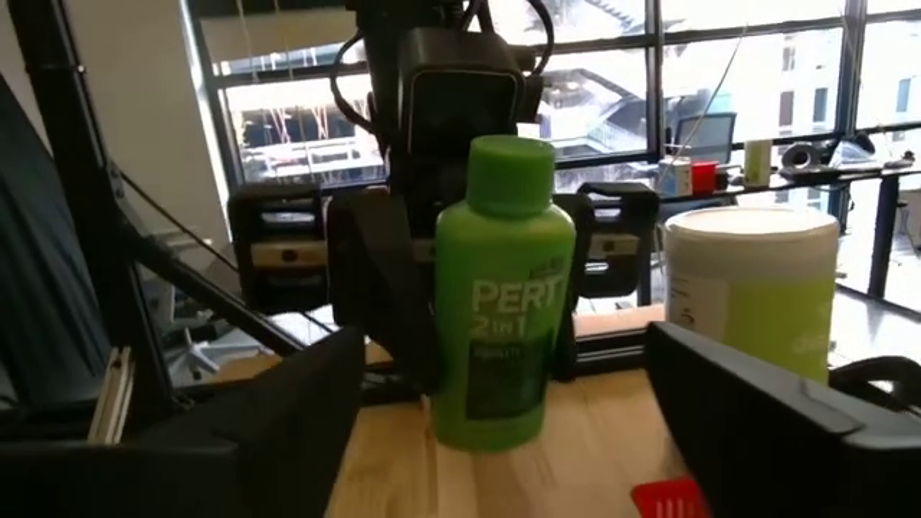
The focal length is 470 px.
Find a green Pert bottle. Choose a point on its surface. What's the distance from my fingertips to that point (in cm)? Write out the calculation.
Where the fingertips would meet: pixel (515, 339), depth ≈ 10.9 cm
Green Pert bottle: pixel (504, 230), depth ≈ 11.4 cm
Forward = object depth − fingertip depth = 11.4 − 10.9 = 0.5 cm
Right of the fingertips ≈ -0.2 cm
Down from the fingertips ≈ -2.5 cm
Distance = √(forward² + right² + down²) = √(0.5² + (-0.2)² + (-2.5)²) = 2.6 cm
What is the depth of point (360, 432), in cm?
49.2
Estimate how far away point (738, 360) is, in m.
0.082
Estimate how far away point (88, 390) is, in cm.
218.4
